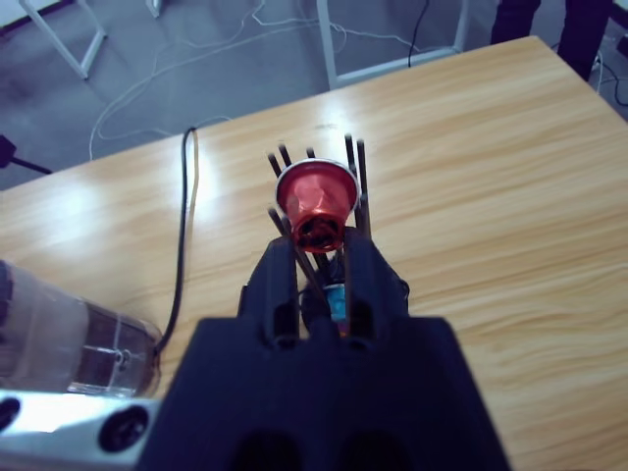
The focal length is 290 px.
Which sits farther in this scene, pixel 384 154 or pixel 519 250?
pixel 384 154

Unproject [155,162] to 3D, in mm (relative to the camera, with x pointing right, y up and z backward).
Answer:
(-272, 142, -474)

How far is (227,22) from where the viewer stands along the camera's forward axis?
2.381 meters

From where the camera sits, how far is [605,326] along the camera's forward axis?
26.0 cm

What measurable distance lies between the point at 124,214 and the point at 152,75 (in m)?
2.367

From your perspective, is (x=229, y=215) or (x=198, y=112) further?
(x=198, y=112)

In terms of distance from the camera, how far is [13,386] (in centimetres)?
17.6

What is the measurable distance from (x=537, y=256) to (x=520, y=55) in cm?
35.4

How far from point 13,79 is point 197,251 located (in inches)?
155.21

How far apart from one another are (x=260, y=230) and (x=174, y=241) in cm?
12.0

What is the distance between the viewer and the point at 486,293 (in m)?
0.292

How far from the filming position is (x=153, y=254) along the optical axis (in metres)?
0.385

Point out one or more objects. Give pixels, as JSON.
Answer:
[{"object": "red capsule", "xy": [316, 196]}]

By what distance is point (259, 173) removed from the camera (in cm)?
42.1

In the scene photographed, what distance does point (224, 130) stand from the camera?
480mm

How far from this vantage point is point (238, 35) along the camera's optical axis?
2240 mm

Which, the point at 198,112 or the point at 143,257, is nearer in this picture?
the point at 143,257

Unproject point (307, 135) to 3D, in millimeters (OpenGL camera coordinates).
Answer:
(-22, 172, -441)
